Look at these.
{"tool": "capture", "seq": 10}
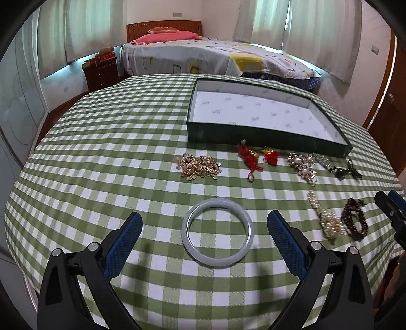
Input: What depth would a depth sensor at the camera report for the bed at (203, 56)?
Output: From the lens, the bed at (203, 56) is about 60.5 centimetres away.
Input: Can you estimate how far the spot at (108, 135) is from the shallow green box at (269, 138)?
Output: The vector from the shallow green box at (269, 138) to the spot at (108, 135) has a length of 26.6 centimetres.
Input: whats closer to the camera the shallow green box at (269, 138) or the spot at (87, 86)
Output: Between the shallow green box at (269, 138) and the spot at (87, 86), the one more in the foreground is the shallow green box at (269, 138).
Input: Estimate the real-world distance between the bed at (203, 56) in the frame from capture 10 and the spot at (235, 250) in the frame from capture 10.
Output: The distance of the bed at (203, 56) in the frame from capture 10 from the spot at (235, 250) in the frame from capture 10 is about 78.5 centimetres.
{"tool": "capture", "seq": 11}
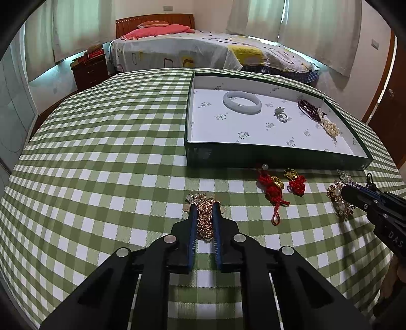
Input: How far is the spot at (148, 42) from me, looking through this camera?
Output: The spot at (148, 42) is at a depth of 74.3 centimetres.
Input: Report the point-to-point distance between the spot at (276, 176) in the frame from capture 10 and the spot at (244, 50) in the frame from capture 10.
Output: Measured point to point, the spot at (276, 176) in the frame from capture 10 and the spot at (244, 50) in the frame from capture 10 are 100.9 centimetres apart.
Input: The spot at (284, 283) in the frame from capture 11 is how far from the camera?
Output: The camera sees the spot at (284, 283) in the frame from capture 11 at a depth of 4.9 centimetres.
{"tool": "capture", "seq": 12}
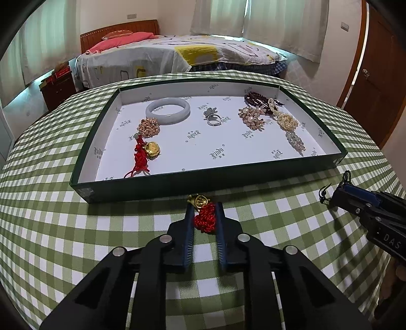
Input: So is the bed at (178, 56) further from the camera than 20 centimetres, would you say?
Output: Yes
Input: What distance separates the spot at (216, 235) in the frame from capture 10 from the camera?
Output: From where the picture was taken, the spot at (216, 235) in the frame from capture 10 is about 14.3 centimetres away.
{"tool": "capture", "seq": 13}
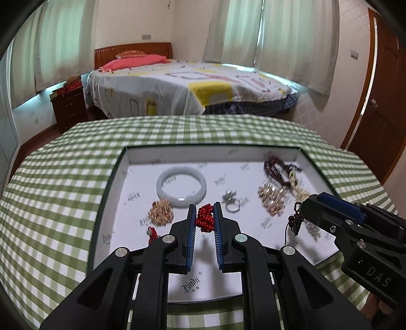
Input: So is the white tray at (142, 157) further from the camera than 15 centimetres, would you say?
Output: Yes
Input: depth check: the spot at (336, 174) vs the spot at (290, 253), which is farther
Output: Between the spot at (336, 174) and the spot at (290, 253), the greater distance from the camera belongs to the spot at (336, 174).
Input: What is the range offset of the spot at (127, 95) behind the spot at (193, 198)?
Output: Taking the spot at (193, 198) as the reference, the spot at (127, 95) is farther away by 52.6 centimetres.
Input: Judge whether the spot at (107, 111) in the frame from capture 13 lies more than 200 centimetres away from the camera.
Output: No
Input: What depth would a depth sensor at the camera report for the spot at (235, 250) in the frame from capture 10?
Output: Measured from the camera, the spot at (235, 250) in the frame from capture 10 is 13.3 centimetres away.
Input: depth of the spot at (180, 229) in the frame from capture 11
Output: The z-distance from the camera to the spot at (180, 229) in the frame from capture 11 is 9.0 centimetres.
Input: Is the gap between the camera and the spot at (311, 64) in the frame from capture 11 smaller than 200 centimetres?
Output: Yes
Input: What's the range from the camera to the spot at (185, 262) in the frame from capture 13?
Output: The distance from the camera to the spot at (185, 262) in the frame from capture 13 is 6.6 centimetres.
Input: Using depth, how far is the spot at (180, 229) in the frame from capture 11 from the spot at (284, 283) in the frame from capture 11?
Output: distance from the spot at (180, 229) in the frame from capture 11 to the spot at (284, 283) in the frame from capture 11 is roughly 6.6 centimetres
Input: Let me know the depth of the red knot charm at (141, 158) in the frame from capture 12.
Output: The red knot charm at (141, 158) in the frame from capture 12 has a depth from the camera of 15.0 centimetres.
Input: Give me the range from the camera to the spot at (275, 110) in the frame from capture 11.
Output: The spot at (275, 110) in the frame from capture 11 has a depth from the camera of 23.6 centimetres.
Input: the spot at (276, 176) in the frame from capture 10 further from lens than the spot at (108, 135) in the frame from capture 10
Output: No
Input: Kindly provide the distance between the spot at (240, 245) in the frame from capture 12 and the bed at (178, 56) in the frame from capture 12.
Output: distance from the spot at (240, 245) in the frame from capture 12 to the bed at (178, 56) in the frame from capture 12 is roughly 56.4 centimetres
